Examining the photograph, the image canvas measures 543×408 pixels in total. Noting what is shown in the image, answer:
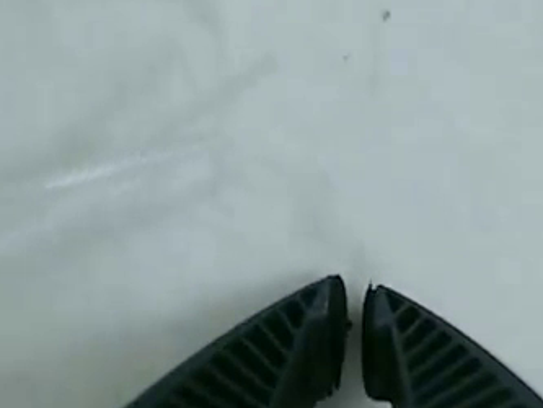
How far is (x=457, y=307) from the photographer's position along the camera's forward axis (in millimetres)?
156

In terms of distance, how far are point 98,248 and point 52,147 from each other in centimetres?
2.2

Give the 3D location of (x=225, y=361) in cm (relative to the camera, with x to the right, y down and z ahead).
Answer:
(-0.7, 2.3, 11.1)

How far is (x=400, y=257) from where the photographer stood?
0.511 ft

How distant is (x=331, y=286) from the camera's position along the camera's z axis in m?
0.132

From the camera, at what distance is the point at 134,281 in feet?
0.491

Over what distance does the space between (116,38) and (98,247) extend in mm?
42

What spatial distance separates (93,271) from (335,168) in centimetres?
5.2

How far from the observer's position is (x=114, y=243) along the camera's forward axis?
150mm

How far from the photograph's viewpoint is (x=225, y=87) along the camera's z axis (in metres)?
0.154

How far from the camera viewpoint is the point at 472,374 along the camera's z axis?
10.5 cm

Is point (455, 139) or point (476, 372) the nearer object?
point (476, 372)

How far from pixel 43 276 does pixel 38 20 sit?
0.051 m

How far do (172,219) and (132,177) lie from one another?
11mm

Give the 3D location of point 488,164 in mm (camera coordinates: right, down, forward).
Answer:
(48, -9, 160)

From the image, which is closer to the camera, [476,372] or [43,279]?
[476,372]

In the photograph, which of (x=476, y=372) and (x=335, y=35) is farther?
(x=335, y=35)

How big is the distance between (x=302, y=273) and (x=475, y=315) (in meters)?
0.039

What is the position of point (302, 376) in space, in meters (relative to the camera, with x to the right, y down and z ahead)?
(0.005, 0.027, 0.116)

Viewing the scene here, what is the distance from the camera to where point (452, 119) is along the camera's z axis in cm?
16.0

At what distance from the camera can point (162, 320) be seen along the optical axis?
15.0 centimetres
